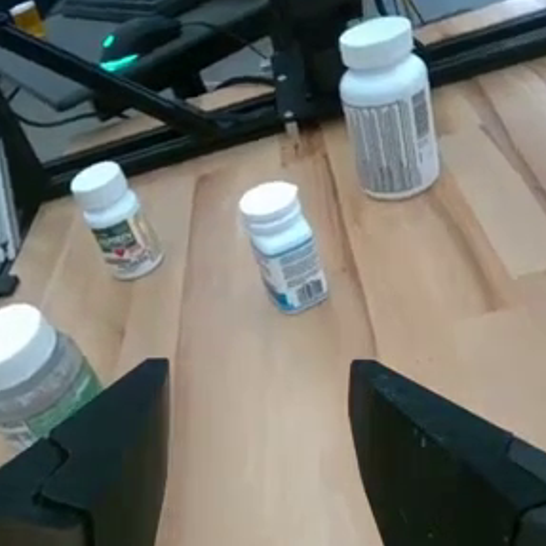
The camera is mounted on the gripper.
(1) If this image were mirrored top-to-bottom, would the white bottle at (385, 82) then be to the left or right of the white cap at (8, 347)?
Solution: Right.
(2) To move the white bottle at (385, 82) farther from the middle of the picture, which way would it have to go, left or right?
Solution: Right.
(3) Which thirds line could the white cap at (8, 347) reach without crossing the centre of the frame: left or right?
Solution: Left.
